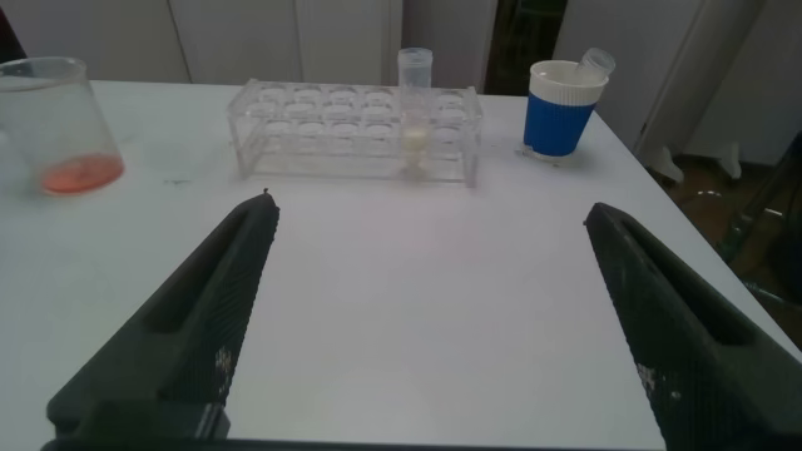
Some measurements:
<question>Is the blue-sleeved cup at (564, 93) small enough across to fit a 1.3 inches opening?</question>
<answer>no</answer>
